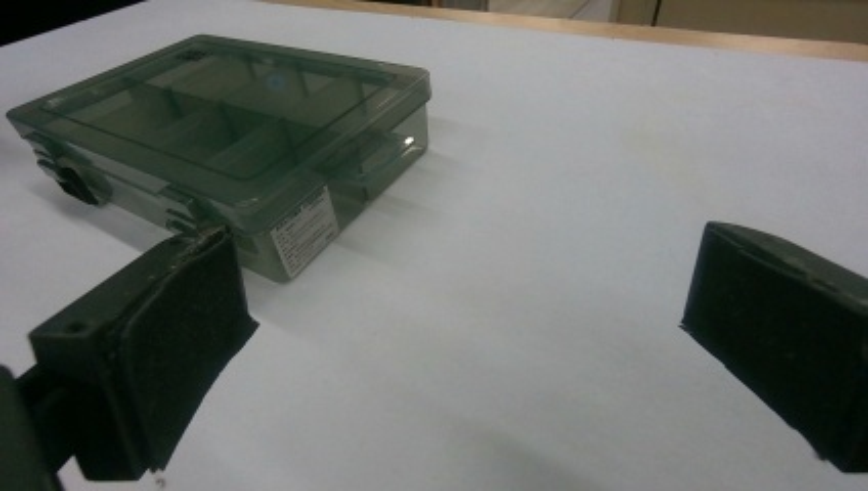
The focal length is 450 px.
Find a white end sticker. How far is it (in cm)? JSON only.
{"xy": [306, 230], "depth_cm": 19.5}
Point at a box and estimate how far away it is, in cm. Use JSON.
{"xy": [291, 166], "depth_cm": 18.2}
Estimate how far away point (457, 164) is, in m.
0.256
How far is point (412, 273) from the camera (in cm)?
19.6
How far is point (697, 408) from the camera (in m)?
0.140
